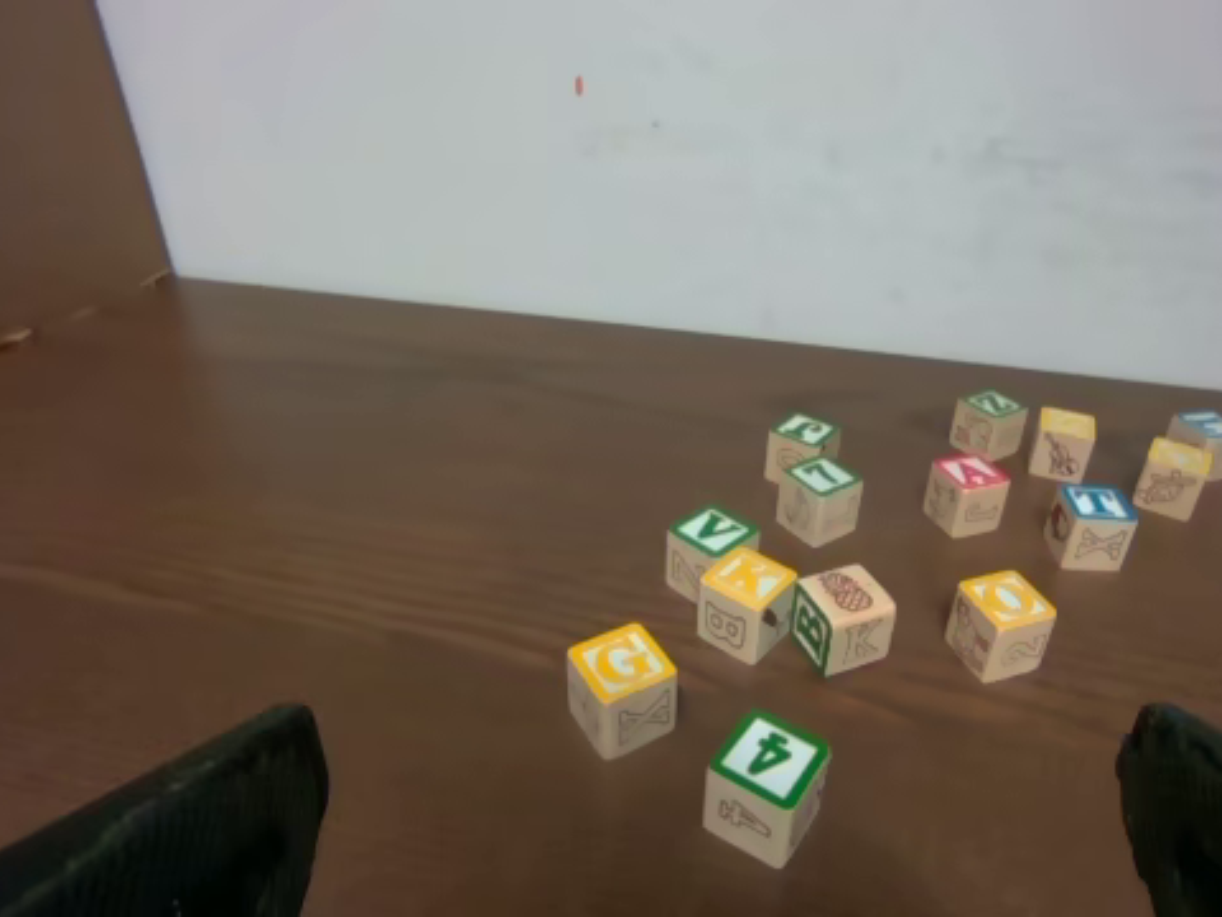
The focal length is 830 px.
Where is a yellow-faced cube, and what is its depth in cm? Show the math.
Position in the image: (622, 673)
Endpoints: (597, 638), (648, 740)
Span in the image = √((648 - 597)² + (740 - 638)²) = 114 px
True span ≈ 4.1 cm
Depth = focal length × true span / span in the image = 830 × 4.1 / 114 = 29.9 cm
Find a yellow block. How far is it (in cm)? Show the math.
Position in the image: (747, 576)
Endpoints: (718, 563), (777, 592)
Span in the image = √((777 - 718)² + (592 - 563)²) = 66 px
True span ≈ 2.8 cm
Depth = focal length × true span / span in the image = 830 × 2.8 / 66 = 35.2 cm
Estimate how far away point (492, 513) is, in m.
0.42
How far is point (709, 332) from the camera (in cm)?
63.0
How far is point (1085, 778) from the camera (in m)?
0.30
